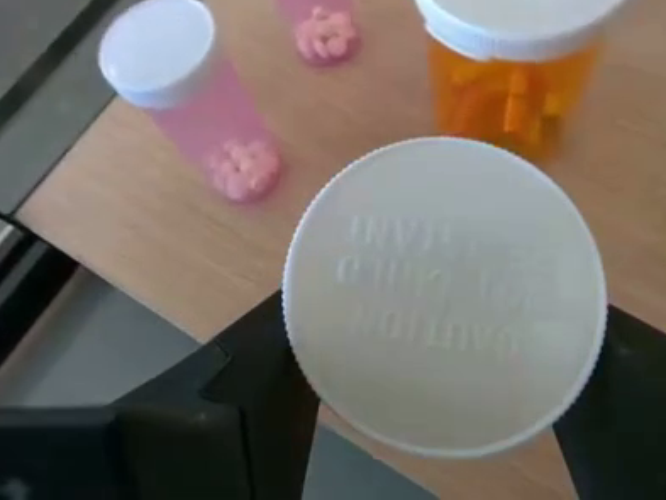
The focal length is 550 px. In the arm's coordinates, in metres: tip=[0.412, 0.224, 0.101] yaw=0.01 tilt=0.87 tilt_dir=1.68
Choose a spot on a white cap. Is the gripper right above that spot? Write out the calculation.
White cap: at (446, 285)
Where the gripper would land: (428, 295)
Gap right in the image ≈ 0.004 m
Gap up in the image ≈ -0.011 m
Image right, in the arm's axes = (cos(yaw), sin(yaw)) = (cos(0.01), sin(0.01)) = (1.000, 0.010)
Image up, in the arm's axes = (-sin(yaw), cos(yaw)) = (-0.010, 1.000)
Move = gap right · image right + gap up · image up = 0.004 · (1.000, 0.010) + (-0.011) · (-0.010, 1.000) = (0.004, -0.011) m
New position = tip + move = (0.412, 0.224) + (0.004, -0.011) = (0.416, 0.213) m
Distance to move = √(0.004² + (-0.011)²) = 0.012 m
Lined up (within 0.02 m)? 0.012 < 0.02, so yes
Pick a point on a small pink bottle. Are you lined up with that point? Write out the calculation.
Small pink bottle: at (163, 61)
Where the gripper would land: (428, 295)
Gap right in the image ≈ -0.052 m
Gap up in the image ≈ 0.044 m
Image right, in the arm's axes = (cos(yaw), sin(yaw)) = (cos(0.01), sin(0.01)) = (1.000, 0.010)
Image up, in the arm's axes = (-sin(yaw), cos(yaw)) = (-0.010, 1.000)
Move = gap right · image right + gap up · image up = -0.052 · (1.000, 0.010) + 0.044 · (-0.010, 1.000) = (-0.052, 0.043) m
New position = tip + move = (0.412, 0.224) + (-0.052, 0.043) = (0.360, 0.267) m
Distance to move = √((-0.052)² + 0.043²) = 0.067 m
Lined up (within 0.02 m)? 0.067 ≥ 0.02, so no
